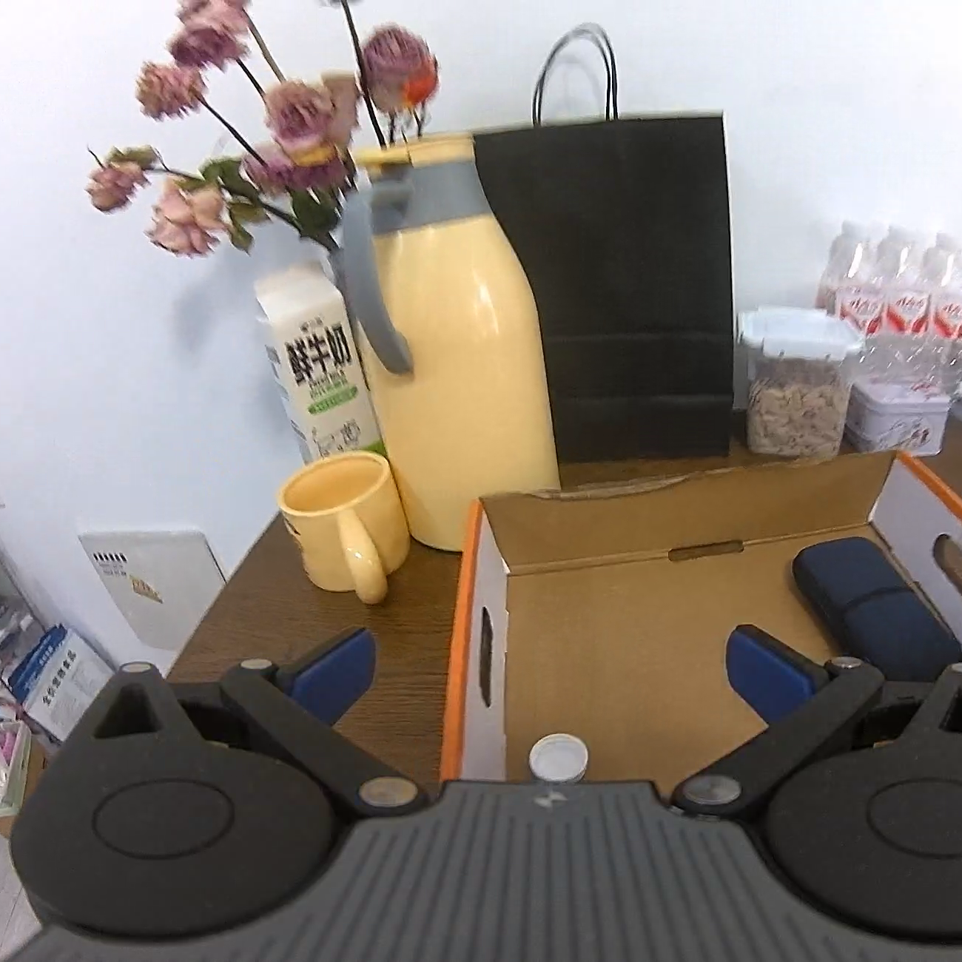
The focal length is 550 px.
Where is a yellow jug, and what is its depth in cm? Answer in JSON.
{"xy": [438, 291], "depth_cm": 34.4}
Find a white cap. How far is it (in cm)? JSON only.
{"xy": [557, 759], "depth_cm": 26.3}
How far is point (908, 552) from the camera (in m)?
0.352
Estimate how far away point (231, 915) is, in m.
0.034
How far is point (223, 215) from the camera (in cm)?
37.6
